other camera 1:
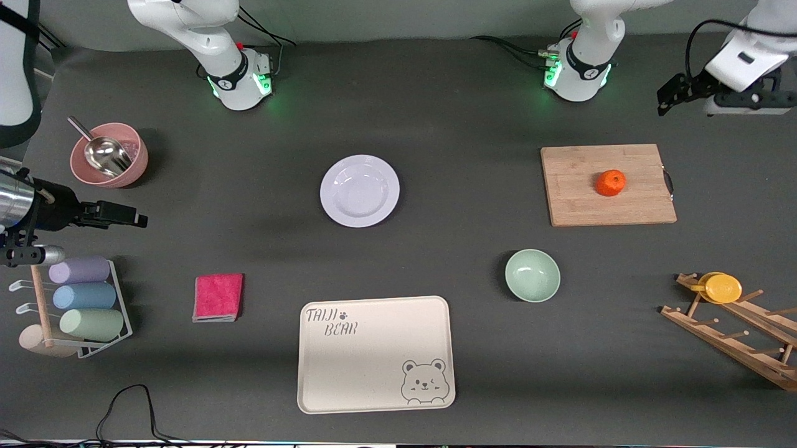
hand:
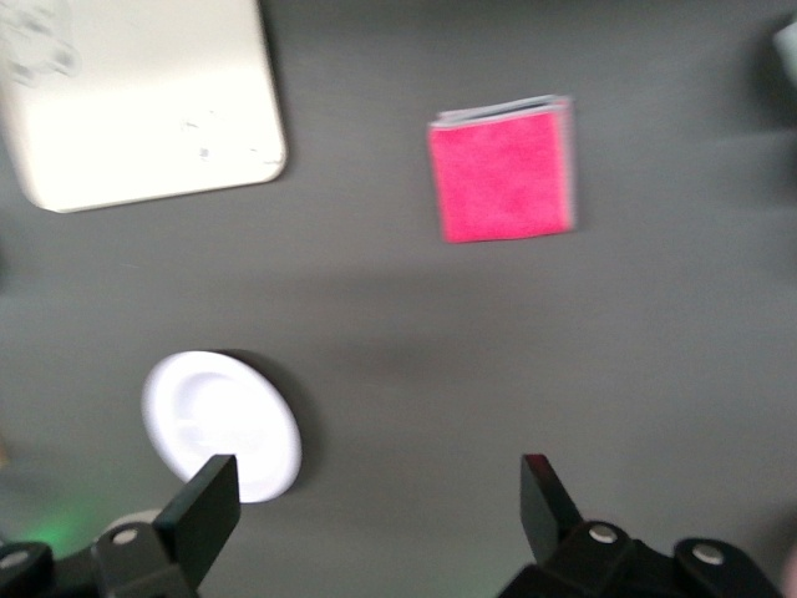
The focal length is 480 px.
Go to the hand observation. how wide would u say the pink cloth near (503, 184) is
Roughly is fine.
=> 130 mm
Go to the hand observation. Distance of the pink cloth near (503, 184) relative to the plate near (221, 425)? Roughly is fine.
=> 487 mm
